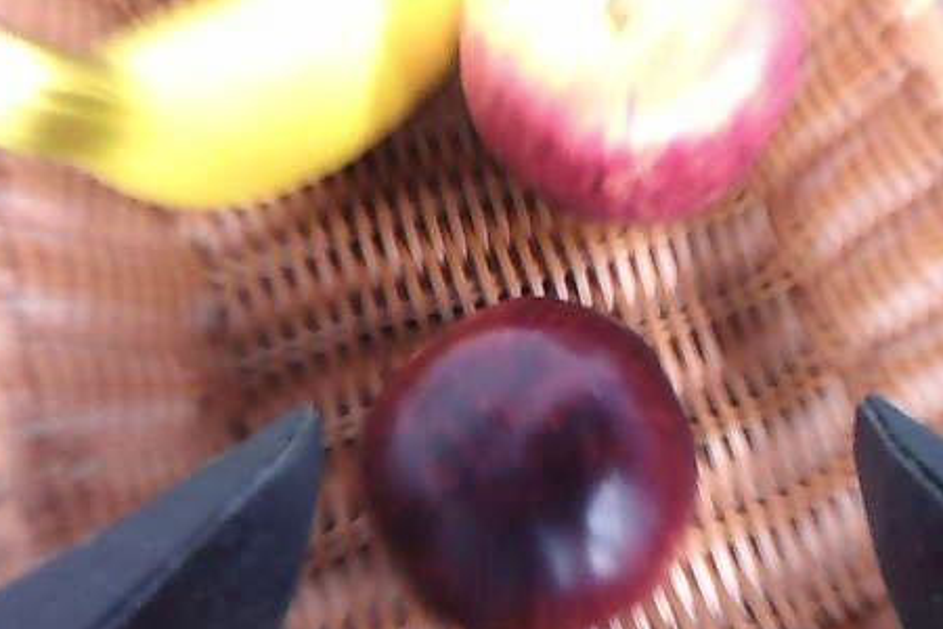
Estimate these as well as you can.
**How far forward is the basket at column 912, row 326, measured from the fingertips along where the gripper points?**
7.1 cm.

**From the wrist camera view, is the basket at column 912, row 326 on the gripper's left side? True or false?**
False.

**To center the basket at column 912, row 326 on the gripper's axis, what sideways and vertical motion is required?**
Right 6.5 cm / down 2.3 cm.

